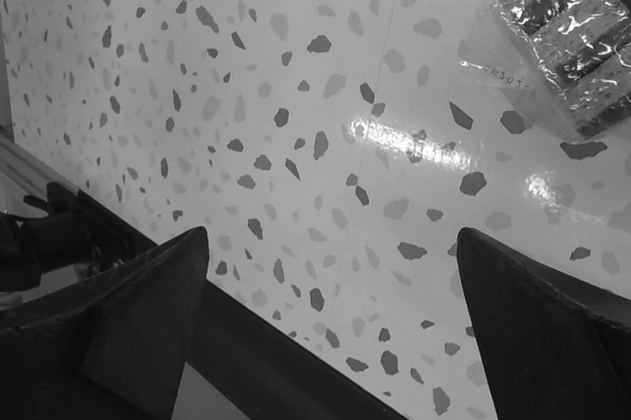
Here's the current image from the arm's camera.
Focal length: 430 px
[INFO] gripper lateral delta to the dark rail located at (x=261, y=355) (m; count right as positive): -0.064
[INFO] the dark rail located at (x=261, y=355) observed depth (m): 0.382
